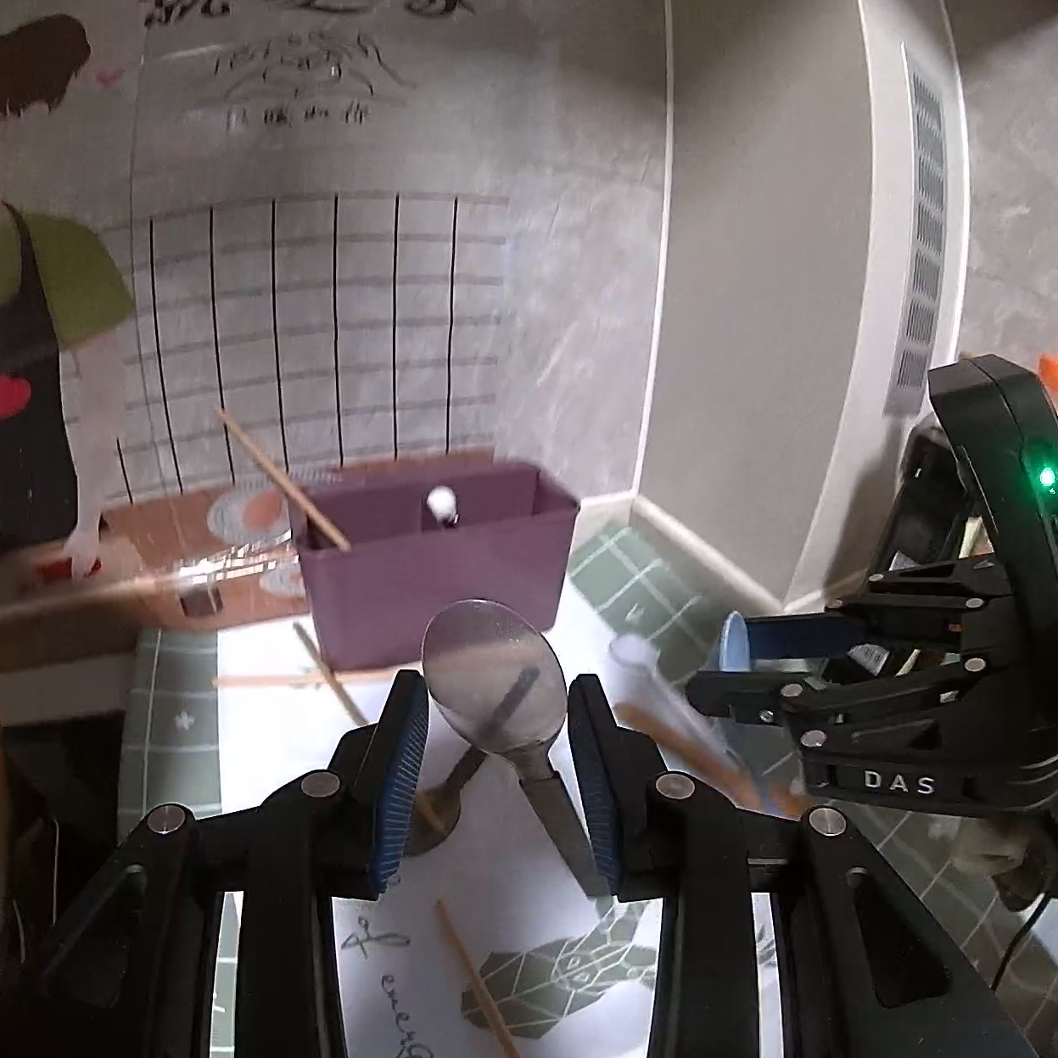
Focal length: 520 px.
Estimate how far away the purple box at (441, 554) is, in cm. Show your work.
Actual size: about 17.6 cm
Edges: (306, 588), (573, 523)
Size in pixels = sqrt((573 - 306)^2 + (588 - 523)^2) = 275 px
Depth = focal length * actual size / size in pixels = 520 * 17.6 / 275 = 33.3 cm
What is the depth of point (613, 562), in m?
0.440
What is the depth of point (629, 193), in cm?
33.2
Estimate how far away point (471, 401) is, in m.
0.377
